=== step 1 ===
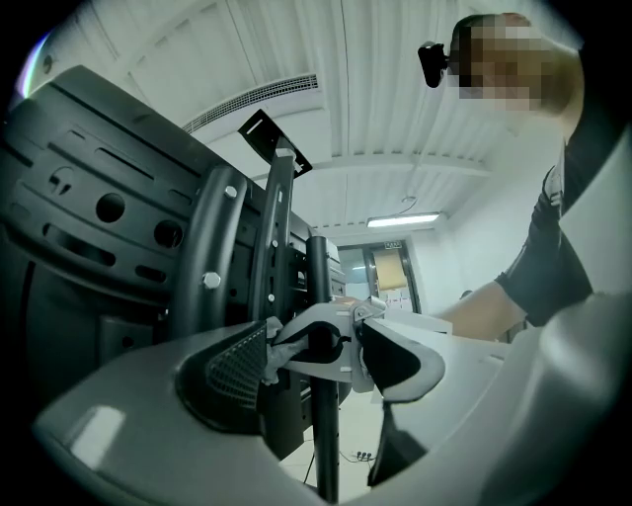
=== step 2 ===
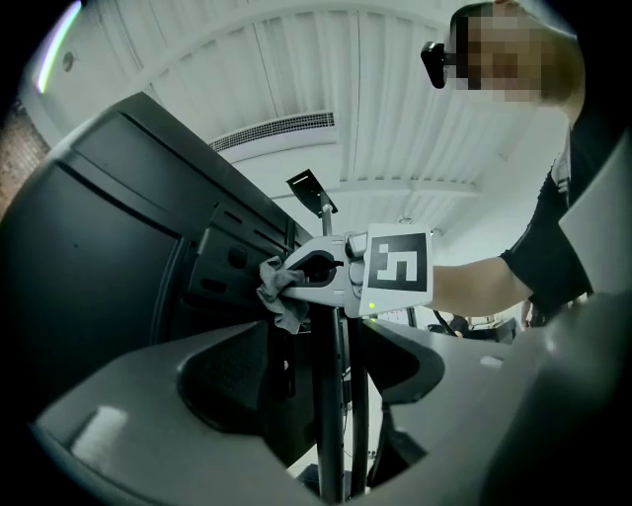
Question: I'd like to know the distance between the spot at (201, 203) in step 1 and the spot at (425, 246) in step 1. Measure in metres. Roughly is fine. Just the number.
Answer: 3.6

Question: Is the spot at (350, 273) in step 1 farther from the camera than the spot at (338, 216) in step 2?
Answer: yes

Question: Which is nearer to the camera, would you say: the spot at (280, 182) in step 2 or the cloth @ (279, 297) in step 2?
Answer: cloth @ (279, 297) in step 2

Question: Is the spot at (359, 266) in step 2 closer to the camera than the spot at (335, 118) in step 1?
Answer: yes

